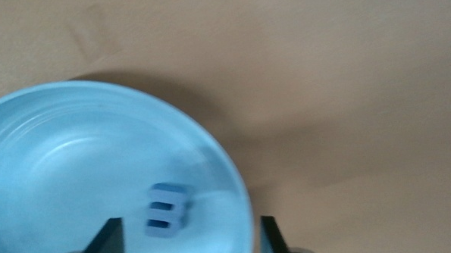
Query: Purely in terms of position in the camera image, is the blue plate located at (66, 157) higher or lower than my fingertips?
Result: The blue plate located at (66, 157) is higher in the camera image.
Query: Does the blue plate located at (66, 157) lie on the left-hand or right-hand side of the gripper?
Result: Hmm, left.
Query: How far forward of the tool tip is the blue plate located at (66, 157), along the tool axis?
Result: Close to 2.9 cm.
